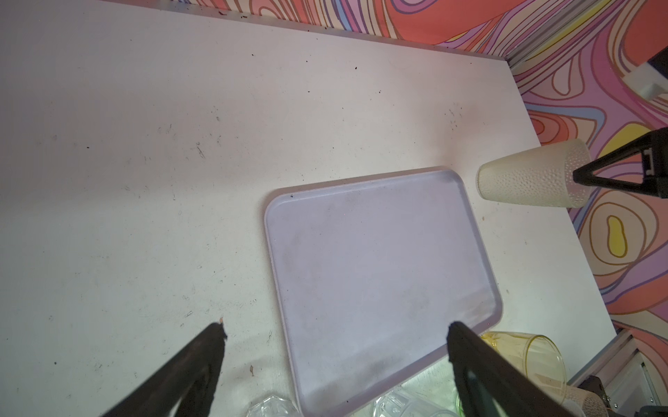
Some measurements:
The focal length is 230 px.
more distant: the point at (244, 317) or the point at (414, 74): the point at (414, 74)
the point at (295, 335) depth (from camera): 29.1 centimetres
farthest of the point at (151, 334) and the point at (328, 148): the point at (328, 148)
dist the point at (244, 317) to the point at (295, 335): 6.7 centimetres
the point at (97, 105) or the point at (473, 108) farther away: the point at (473, 108)
